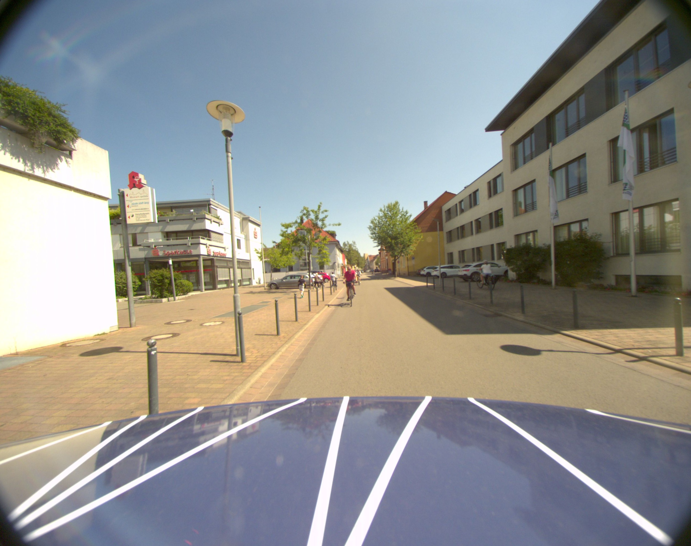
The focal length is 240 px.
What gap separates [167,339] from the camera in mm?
6504

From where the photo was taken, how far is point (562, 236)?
46.6 ft

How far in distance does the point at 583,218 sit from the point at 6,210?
20.4 metres

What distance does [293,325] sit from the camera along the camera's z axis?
25.2ft

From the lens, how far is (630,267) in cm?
1015

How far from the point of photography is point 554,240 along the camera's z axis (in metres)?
14.4

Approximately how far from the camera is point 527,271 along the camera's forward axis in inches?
578

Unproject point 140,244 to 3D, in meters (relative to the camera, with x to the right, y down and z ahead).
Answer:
(-20.51, -3.14, 24.10)

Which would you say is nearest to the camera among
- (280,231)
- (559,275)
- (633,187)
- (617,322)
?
(617,322)

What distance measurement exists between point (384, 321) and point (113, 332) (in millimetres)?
8128

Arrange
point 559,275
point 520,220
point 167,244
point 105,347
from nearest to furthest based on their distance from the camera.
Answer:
point 105,347 → point 559,275 → point 520,220 → point 167,244

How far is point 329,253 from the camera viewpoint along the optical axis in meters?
39.9

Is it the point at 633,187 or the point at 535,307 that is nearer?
the point at 535,307

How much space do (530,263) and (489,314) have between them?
8339mm

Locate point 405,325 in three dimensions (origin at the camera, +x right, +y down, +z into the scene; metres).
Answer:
(1.80, 1.53, 7.42)

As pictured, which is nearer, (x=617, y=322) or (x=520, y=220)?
(x=617, y=322)

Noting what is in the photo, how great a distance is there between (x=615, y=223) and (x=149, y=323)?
790 inches

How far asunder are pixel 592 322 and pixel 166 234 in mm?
31407

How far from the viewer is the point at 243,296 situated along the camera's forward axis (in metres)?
18.4

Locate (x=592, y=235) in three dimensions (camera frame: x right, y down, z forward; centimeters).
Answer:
(1201, -197, 1185)

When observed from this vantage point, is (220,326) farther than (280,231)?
No

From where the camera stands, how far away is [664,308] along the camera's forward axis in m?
7.18

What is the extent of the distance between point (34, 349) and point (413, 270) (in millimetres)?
38724
